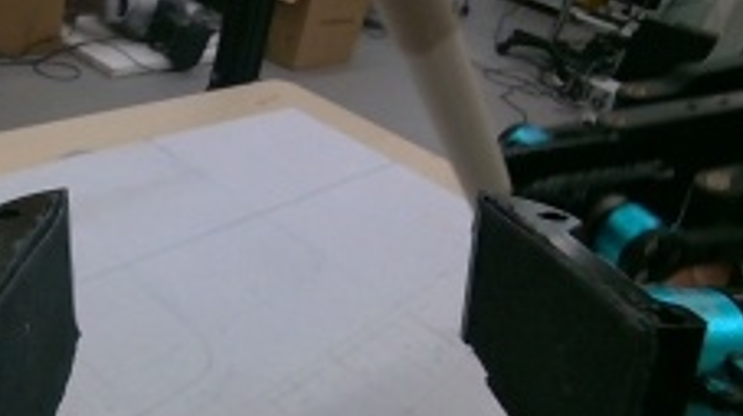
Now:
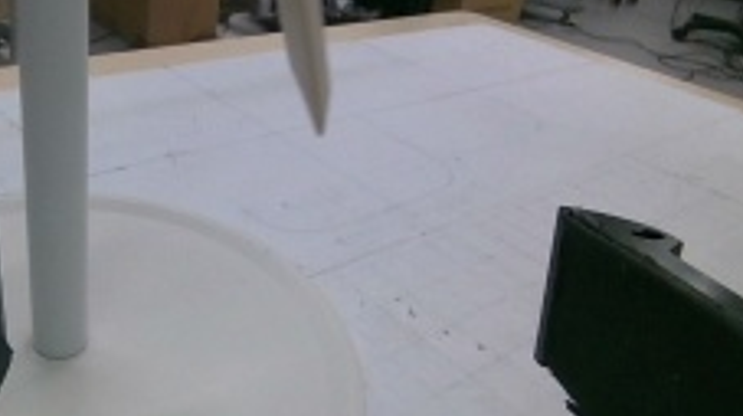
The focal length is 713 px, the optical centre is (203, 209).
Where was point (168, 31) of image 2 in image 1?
[9, 33]
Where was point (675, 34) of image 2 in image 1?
[499, 48]
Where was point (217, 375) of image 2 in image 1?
out of view
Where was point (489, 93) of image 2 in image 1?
[275, 218]
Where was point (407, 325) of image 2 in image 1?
out of view
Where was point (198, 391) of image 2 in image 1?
out of view
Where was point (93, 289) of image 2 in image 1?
out of view
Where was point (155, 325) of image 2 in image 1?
out of view
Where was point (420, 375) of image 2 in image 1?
out of view
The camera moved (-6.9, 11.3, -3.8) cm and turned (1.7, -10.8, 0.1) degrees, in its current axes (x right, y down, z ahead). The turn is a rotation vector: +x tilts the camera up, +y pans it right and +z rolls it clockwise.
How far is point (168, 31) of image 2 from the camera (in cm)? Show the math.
In image 1: (9, 33)
Lens distortion: small
With the camera's turn undone = (9, 33) rotated by (-1.7, 10.8, -0.1) degrees = (148, 61)
Disparity in y = 61 - 31 = 30 px
Pixels from centre = 61 - 209 = -148 px
Depth = (focal length × move down - pixels from centre × move ahead) / disparity = (713 × 11.3 - (-148) × (-3.8)) / 30 = (8056.9 - 562.4) / 30 = 7494.5 / 30 = 249.8 cm
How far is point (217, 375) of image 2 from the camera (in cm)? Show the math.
In image 1: out of view, so can't triangulate
Depth by eye ≈ 24.3 cm
